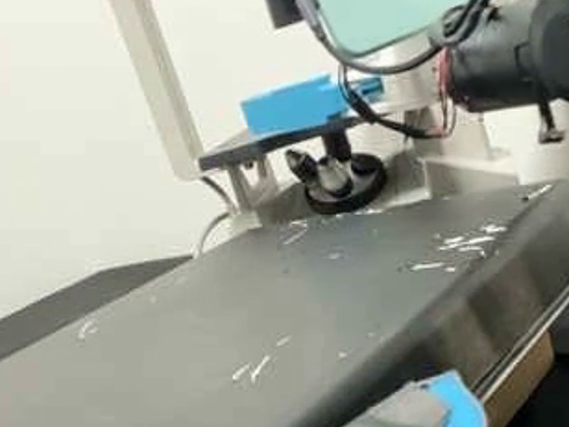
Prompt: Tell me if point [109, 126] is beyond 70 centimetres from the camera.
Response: Yes

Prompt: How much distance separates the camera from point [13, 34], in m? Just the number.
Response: 1.22

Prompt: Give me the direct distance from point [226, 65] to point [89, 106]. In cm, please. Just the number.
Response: 26

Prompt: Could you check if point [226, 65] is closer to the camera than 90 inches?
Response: Yes

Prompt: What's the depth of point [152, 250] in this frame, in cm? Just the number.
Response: 122

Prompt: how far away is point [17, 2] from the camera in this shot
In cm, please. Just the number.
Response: 119

